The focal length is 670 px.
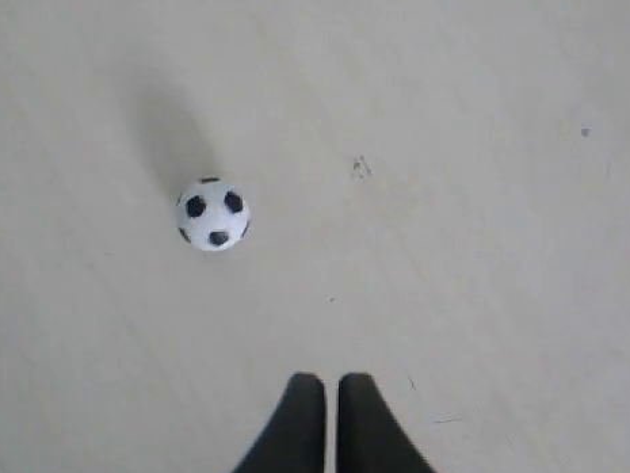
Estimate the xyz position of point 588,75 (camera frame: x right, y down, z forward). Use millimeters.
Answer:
(151, -89, 367)

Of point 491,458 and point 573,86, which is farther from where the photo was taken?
point 573,86

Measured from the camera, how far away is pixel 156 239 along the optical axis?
0.341m

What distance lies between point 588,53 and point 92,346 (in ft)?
1.002

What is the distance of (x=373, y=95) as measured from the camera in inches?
14.09

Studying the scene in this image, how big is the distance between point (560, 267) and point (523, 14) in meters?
0.142

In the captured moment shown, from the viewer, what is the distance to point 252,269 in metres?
0.342

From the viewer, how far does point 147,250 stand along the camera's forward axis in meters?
0.340

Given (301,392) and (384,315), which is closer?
(301,392)

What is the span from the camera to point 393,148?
1.165 ft

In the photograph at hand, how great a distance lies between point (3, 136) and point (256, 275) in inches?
5.65

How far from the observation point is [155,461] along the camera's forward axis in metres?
0.328

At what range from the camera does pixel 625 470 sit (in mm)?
340

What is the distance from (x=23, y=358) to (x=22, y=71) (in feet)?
0.471

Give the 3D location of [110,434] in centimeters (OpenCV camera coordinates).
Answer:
(-9.9, 9.6, 32.9)

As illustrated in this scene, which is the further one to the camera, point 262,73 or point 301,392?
point 262,73

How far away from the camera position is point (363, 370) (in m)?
0.339

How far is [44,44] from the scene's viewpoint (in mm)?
350

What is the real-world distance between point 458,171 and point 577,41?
4.00 inches

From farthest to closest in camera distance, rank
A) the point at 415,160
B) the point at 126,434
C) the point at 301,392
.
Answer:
the point at 415,160
the point at 126,434
the point at 301,392

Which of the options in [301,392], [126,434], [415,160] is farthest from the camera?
[415,160]

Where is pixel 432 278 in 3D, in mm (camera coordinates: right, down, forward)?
(62, 22, 347)

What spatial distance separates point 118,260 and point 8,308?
0.182ft
